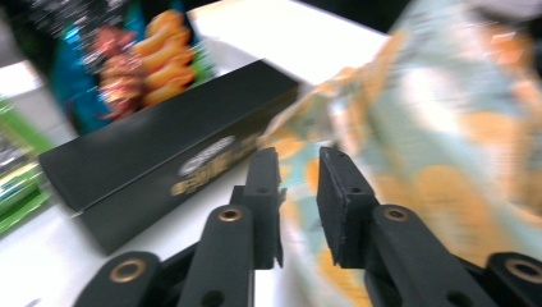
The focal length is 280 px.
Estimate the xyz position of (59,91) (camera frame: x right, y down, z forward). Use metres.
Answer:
(-0.138, -0.040, 0.179)

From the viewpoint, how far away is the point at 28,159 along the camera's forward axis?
7.14 inches

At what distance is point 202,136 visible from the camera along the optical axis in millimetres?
177

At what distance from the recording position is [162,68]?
0.696 ft

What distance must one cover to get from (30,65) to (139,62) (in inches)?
2.55

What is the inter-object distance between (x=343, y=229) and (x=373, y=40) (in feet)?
1.576

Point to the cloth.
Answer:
(448, 128)

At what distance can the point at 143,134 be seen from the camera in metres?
0.170

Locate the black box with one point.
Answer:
(159, 154)

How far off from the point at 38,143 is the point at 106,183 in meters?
0.085

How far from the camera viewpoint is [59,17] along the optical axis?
6.46 inches

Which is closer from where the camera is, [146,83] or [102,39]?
[102,39]

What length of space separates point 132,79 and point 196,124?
0.195ft

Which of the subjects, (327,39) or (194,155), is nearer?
(194,155)

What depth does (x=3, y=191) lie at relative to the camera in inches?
6.66

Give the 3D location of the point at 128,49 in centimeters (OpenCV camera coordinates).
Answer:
(-9.9, -7.2, 19.1)

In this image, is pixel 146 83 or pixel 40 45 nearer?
pixel 40 45

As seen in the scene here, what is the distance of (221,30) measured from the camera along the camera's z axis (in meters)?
0.415

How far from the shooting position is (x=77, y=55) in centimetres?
17.2
